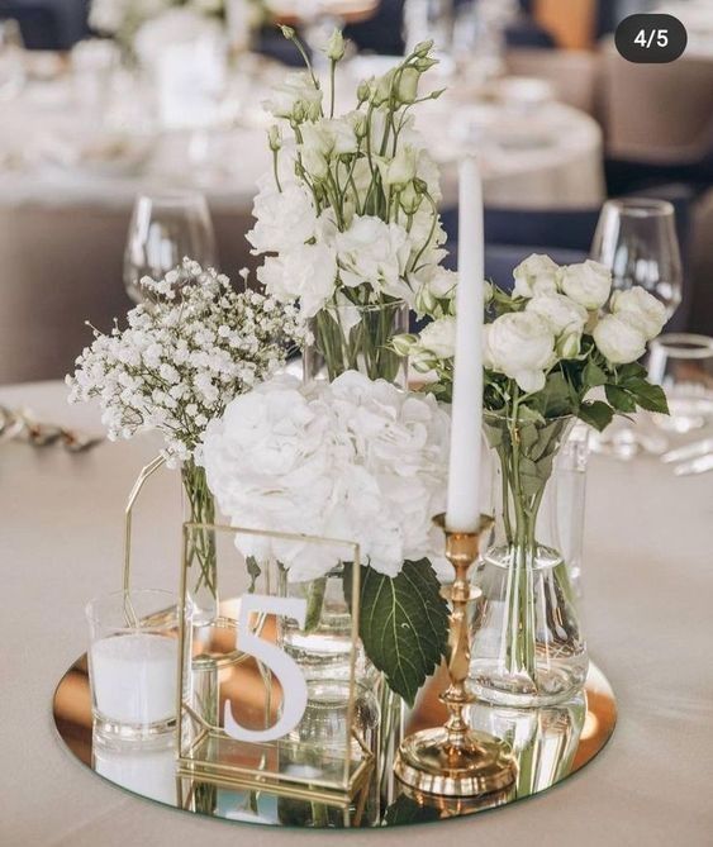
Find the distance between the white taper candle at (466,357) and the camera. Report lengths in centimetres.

approximately 122.9 centimetres

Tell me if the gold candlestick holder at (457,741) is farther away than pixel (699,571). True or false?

false

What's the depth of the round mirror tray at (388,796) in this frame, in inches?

approximately 51.7 inches

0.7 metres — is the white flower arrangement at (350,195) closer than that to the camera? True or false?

false

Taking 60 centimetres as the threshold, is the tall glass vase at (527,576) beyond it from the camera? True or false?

true

